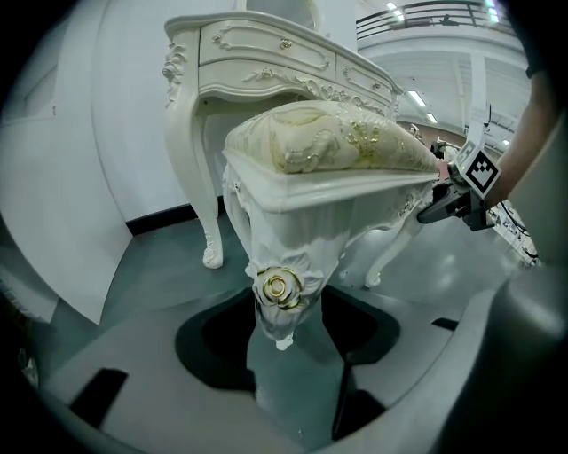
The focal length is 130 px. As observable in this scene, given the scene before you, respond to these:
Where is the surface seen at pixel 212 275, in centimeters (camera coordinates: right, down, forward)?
(-25.5, 17.5, 41.7)

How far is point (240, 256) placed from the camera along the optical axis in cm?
48.0

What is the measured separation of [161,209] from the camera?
60.4 centimetres

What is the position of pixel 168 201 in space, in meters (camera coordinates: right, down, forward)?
(-0.667, -0.133, 0.611)

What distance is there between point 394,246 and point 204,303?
1.278ft

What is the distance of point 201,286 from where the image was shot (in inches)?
14.87

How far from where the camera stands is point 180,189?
632mm

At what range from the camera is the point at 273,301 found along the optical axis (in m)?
0.070

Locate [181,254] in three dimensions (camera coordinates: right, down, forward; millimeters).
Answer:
(-442, 127, 477)

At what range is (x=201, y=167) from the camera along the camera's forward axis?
1.026 feet

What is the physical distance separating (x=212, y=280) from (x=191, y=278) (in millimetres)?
86

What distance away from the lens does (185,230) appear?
60.9 cm

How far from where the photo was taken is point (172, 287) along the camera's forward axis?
1.169ft

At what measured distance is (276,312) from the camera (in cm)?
7.3
